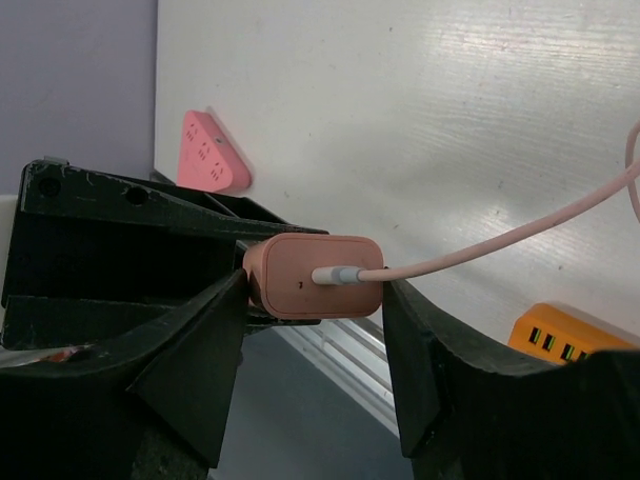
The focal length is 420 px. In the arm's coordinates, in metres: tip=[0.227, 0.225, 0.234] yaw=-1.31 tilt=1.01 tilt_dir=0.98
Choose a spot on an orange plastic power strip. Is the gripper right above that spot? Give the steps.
Orange plastic power strip: pixel (547, 333)
Where the gripper would land: (313, 276)
Offset right in the image ~ 0.016 m
Offset up in the image ~ -0.079 m
Image right, in the arm's axes = (cos(yaw), sin(yaw)) = (cos(-1.31), sin(-1.31)) = (0.258, -0.966)
Image up, in the arm's axes = (-sin(yaw), cos(yaw)) = (0.966, 0.258)
Move = offset right * image right + offset up * image up = 0.016 * (0.258, -0.966) + (-0.079) * (0.966, 0.258) = (-0.072, -0.036) m
Target = tip + move = (0.227, 0.225) + (-0.072, -0.036) = (0.155, 0.189) m
Length of the move = sqrt((-0.072)**2 + (-0.036)**2) = 0.080 m
Lined up (within 0.02 m)? 0.080 >= 0.02, so no
